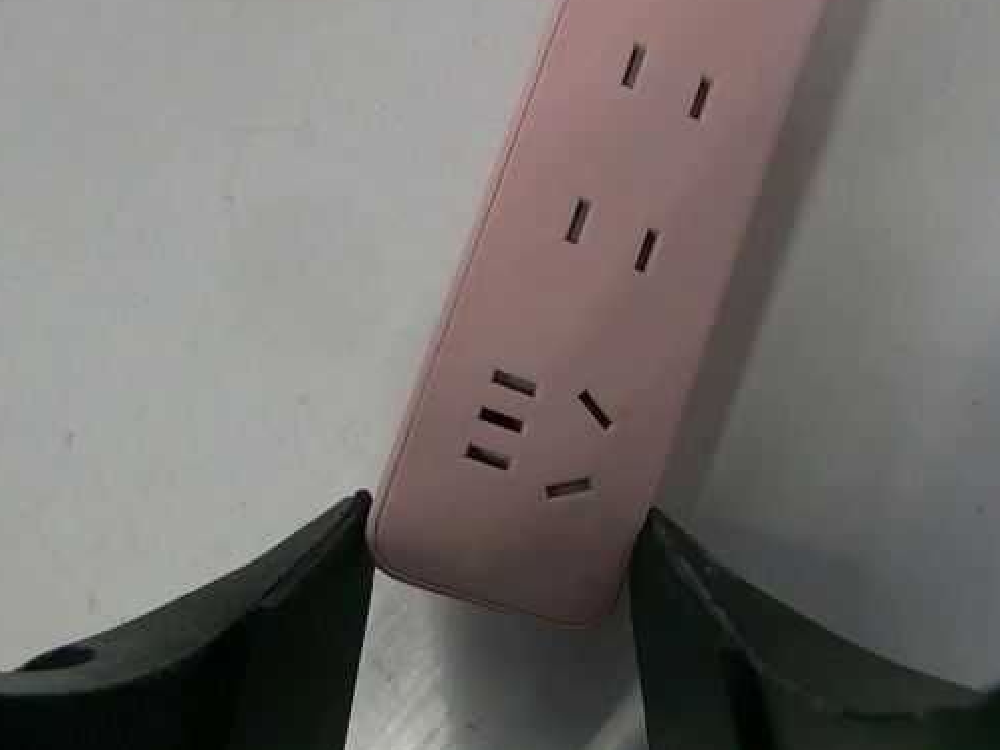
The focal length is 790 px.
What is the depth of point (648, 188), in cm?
13.4
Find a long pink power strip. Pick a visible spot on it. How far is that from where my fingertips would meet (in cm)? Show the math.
Where the fingertips would meet: pixel (501, 520), depth ≈ 14.9 cm
Long pink power strip: pixel (543, 416), depth ≈ 13.3 cm
Ahead = object depth − fingertip depth = 13.3 − 14.9 = -1.6 cm
Right of the fingertips ≈ 0.8 cm
Down from the fingertips ≈ -1.9 cm
Straight-line distance = √(ahead² + right² + down²) = √((-1.6)² + 0.8² + (-1.9)²) = 2.6 cm
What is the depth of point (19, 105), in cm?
21.9
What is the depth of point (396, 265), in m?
0.179
